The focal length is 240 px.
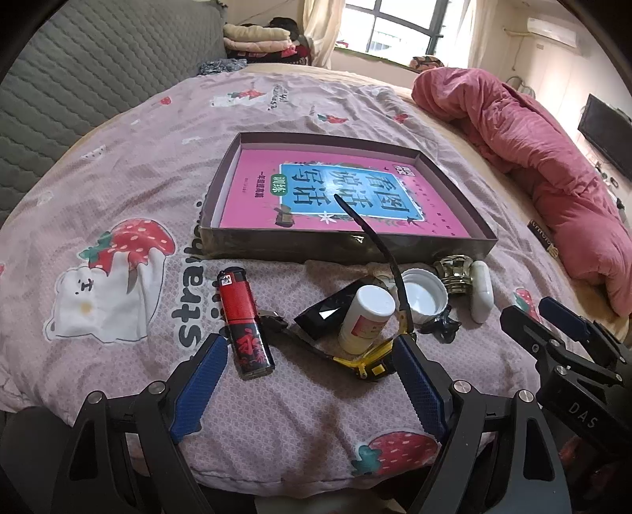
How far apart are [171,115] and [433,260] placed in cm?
58.2

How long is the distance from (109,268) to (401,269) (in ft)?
0.886

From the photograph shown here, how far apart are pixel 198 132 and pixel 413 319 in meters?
0.440

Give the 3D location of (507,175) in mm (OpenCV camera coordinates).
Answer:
(639, -311, 560)

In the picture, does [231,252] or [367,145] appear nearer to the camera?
[231,252]

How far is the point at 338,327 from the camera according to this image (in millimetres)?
171

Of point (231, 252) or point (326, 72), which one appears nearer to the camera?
point (231, 252)

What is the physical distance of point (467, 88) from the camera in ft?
1.781

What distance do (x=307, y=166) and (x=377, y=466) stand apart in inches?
13.33

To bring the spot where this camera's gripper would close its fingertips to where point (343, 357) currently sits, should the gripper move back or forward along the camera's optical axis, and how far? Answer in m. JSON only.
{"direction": "forward", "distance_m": 0.033}

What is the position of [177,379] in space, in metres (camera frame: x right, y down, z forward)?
(-0.049, 0.039, 0.072)

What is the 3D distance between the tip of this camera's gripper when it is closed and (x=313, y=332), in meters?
0.031

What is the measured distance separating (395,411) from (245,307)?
0.426ft

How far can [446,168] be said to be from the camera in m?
0.424

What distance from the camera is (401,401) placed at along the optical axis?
14.7 cm

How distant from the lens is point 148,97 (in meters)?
0.564

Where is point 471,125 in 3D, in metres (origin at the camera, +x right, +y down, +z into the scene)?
(0.606, -0.554, 0.662)

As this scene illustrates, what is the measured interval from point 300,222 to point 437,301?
0.148 m

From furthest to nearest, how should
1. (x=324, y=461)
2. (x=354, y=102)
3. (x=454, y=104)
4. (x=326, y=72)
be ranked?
(x=326, y=72)
(x=454, y=104)
(x=354, y=102)
(x=324, y=461)

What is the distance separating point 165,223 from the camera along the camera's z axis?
0.211 metres

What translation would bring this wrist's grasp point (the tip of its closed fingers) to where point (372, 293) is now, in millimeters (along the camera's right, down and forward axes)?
(38, -21, 20)

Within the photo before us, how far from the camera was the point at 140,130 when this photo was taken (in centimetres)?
34.3

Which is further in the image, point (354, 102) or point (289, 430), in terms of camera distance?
point (354, 102)

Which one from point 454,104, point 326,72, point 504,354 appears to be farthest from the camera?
point 326,72

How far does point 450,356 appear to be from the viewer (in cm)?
16.8

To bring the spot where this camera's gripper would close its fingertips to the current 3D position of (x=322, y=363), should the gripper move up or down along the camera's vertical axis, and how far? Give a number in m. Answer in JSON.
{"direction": "down", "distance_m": 0.029}

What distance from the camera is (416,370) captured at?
3.29 inches
